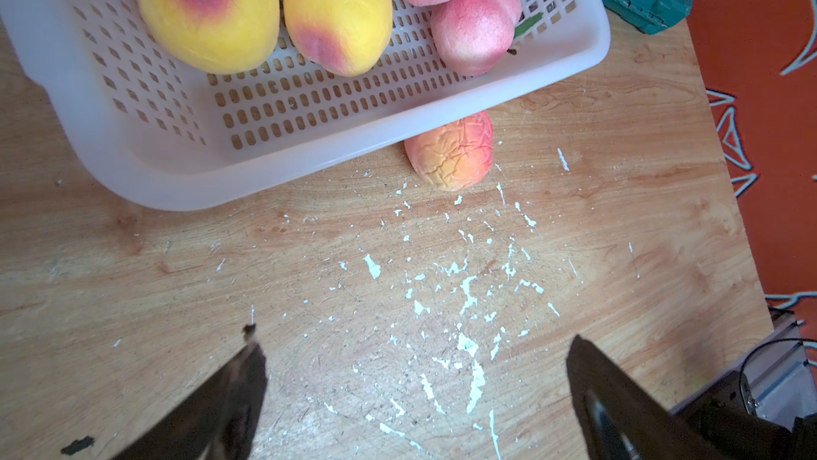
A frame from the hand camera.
Input: Someone facing the camera is told to glance toward the basket near x=187, y=138. With 12 o'clock straight ahead, should they glance nearer 9 o'clock or 3 o'clock? Answer in JSON.
Output: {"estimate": "3 o'clock"}
Input: Moving the basket near x=187, y=138 away from the photo's centre by pulling: which side is the puller on, left or right? Answer in JSON.
Output: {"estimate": "left"}
